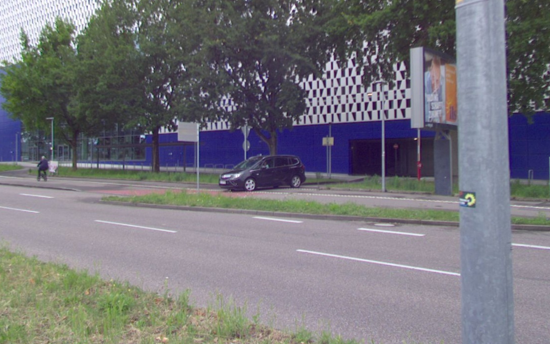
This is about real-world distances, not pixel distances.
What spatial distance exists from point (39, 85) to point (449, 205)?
37.0 m

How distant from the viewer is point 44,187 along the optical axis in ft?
93.3

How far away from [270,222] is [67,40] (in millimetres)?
38928

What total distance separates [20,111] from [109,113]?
8223 millimetres

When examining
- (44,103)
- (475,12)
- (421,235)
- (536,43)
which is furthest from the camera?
(44,103)

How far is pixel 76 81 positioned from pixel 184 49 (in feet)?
32.1

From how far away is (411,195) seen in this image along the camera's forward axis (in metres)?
20.2

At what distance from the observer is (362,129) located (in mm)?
42748

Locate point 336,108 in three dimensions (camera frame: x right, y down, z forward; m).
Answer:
(5.41, -5.40, 43.85)

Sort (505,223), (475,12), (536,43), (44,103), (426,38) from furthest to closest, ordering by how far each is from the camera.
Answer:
(44,103), (426,38), (536,43), (505,223), (475,12)

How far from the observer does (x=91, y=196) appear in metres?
22.2

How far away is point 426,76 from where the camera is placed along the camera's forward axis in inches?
710

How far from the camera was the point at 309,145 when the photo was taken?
150ft

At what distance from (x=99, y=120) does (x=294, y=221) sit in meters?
32.0

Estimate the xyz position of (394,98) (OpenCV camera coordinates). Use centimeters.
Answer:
(978, -595, 4141)

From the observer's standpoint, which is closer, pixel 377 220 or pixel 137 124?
pixel 377 220

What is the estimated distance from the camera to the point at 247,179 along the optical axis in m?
22.9

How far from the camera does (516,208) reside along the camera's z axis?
15.5 meters

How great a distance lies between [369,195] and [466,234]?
941cm

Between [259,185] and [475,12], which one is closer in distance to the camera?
[475,12]

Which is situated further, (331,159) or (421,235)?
(331,159)

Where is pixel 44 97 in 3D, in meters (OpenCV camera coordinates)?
(-20.79, -6.53, 42.91)

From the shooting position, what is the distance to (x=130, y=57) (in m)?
33.7
